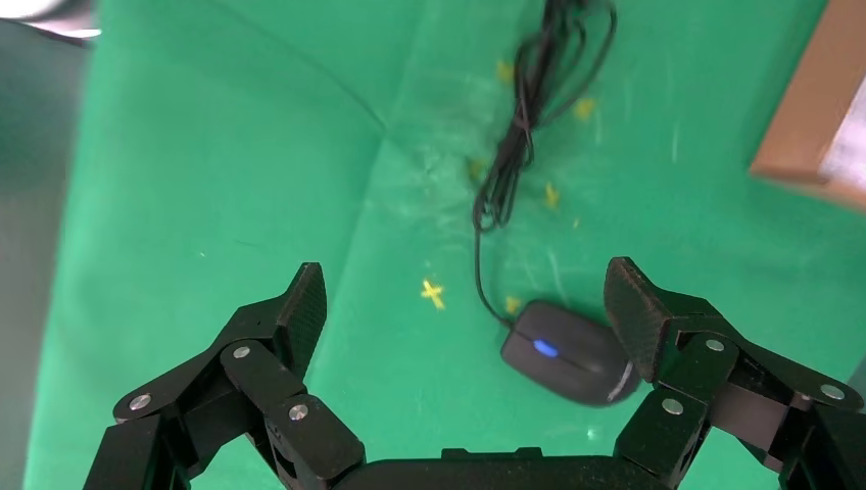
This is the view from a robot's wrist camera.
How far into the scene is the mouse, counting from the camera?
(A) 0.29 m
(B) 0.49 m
A
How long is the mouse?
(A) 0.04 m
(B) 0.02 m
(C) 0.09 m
C
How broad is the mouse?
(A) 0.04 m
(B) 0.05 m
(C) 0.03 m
B
